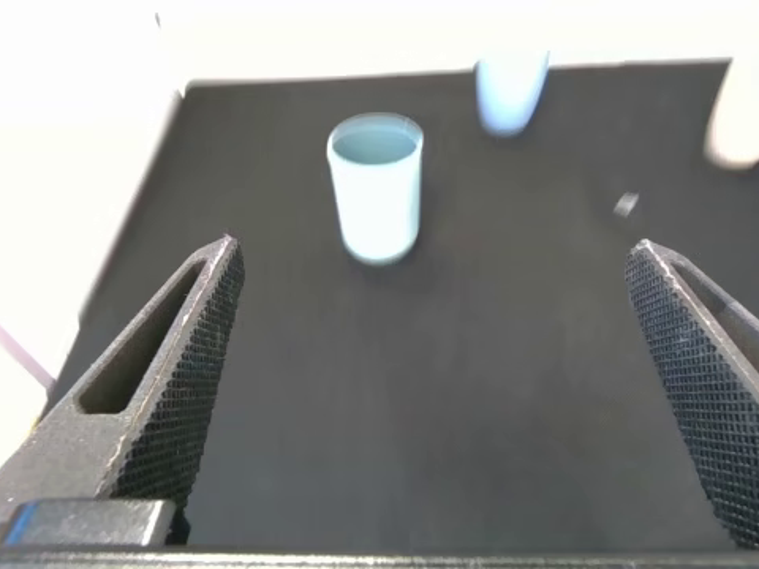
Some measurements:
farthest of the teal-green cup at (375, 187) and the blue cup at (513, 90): blue cup
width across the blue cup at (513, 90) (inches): 2.6
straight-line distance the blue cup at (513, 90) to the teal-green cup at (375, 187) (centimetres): 24.4
